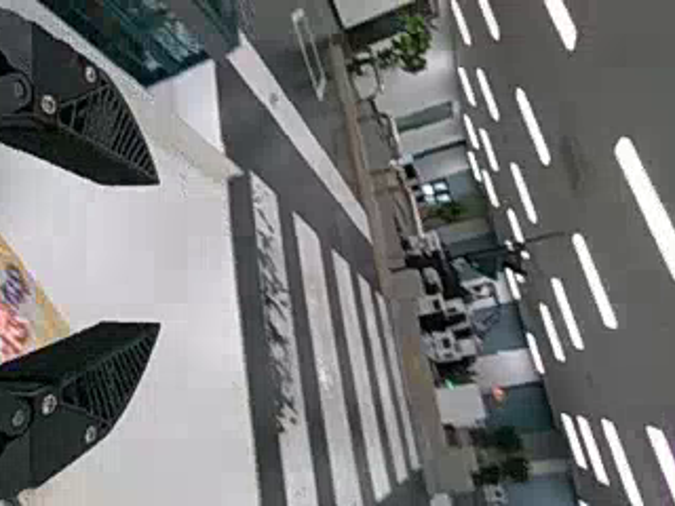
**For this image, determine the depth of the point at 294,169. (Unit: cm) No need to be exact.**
398

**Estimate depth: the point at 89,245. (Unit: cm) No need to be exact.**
46

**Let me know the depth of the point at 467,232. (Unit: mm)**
14734

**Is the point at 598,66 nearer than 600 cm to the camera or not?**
Yes

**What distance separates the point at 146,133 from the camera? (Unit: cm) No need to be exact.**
62

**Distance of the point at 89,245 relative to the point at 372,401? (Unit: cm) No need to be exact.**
427

